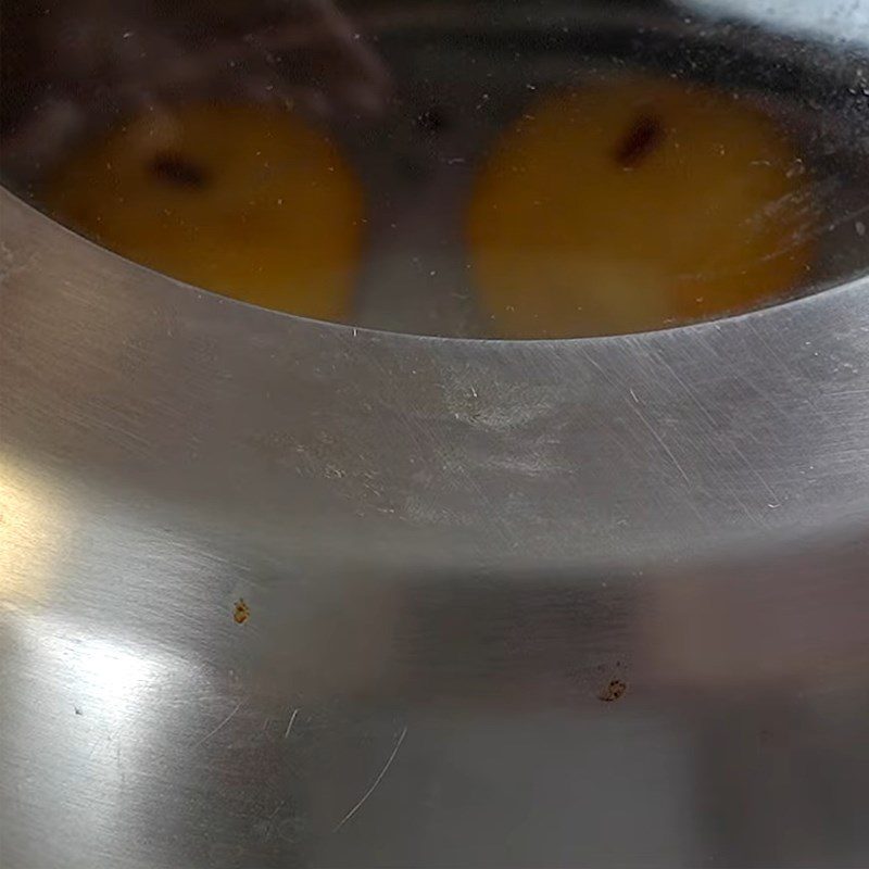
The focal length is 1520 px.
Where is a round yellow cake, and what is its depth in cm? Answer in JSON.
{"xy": [637, 212], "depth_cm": 31.2}
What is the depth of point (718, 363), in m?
0.306
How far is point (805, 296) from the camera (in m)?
0.309
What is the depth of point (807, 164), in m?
0.310
